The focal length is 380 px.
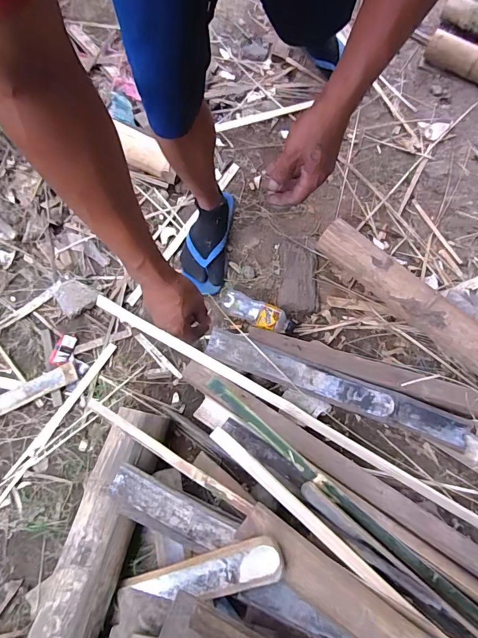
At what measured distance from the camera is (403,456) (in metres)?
0.794

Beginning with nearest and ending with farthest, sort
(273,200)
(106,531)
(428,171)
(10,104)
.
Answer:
(10,104) → (273,200) → (106,531) → (428,171)

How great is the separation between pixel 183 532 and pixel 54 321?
21.35 inches

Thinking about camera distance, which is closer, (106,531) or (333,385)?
(106,531)

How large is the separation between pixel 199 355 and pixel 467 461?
0.600 metres

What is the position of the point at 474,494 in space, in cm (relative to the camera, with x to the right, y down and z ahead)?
(47.9, 35.4, 76.0)

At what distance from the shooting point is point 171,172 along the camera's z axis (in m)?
0.956

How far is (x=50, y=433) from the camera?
2.798ft

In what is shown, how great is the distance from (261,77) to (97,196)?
962mm

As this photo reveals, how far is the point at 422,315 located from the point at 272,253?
1.228ft

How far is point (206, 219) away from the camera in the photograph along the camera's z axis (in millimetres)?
897

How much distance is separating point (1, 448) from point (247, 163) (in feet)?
2.937

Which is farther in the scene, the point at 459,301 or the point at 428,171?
the point at 428,171

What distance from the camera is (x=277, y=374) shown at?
808 mm

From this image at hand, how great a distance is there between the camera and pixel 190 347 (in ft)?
2.720

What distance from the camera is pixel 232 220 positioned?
0.963 m

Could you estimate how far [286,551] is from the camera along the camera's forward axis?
2.035ft

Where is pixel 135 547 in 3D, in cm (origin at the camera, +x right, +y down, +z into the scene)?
(-20.6, 45.9, 79.0)

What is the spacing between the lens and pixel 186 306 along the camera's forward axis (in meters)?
0.505

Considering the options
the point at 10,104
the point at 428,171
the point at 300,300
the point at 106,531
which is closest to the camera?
the point at 10,104

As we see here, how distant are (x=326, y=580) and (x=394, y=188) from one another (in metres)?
0.897

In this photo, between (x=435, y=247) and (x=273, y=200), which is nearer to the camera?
(x=273, y=200)

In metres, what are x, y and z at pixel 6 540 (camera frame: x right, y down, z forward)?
(-0.474, 0.452, 0.815)
